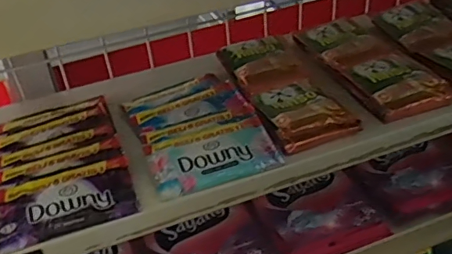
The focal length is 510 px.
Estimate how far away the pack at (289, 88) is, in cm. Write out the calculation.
Edges: (242, 41), (327, 142)
Physical span ≈ 13.5 cm
Span in pixels = √((327 - 242)² + (142 - 41)²) = 132 px
Distance from the camera = focal length × physical span / span in pixels = 510 × 13.5 / 132 = 52.2 cm
